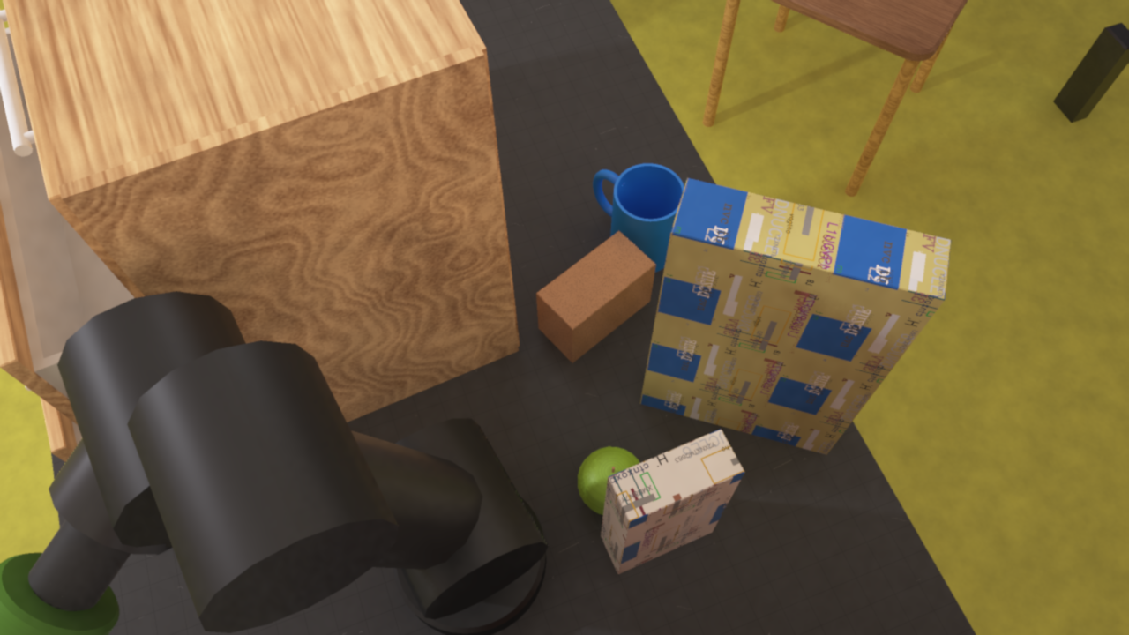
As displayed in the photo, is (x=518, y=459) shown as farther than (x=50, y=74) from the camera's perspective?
Yes

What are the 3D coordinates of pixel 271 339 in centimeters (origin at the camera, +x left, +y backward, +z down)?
(23.6, -71.0, 1.8)

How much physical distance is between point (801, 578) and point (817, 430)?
0.136 meters

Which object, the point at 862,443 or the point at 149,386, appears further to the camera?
the point at 862,443

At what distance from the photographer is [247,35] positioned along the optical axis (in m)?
0.562

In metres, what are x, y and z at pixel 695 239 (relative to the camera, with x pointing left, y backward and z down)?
(-0.092, -0.619, -0.055)

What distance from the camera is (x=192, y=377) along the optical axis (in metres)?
0.449

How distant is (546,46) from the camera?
1.129 m

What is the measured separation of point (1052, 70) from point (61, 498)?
242.1 centimetres

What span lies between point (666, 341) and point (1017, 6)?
83.20 inches

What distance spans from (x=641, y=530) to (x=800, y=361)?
18.9 centimetres

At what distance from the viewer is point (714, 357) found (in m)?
0.762

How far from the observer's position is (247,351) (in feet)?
1.519

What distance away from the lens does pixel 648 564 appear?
820mm

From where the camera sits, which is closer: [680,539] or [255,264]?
[255,264]

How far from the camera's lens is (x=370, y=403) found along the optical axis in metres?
0.876

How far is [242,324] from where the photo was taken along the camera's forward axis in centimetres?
67.7

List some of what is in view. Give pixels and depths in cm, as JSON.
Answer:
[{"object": "box", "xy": [784, 313], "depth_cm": 66.8}]
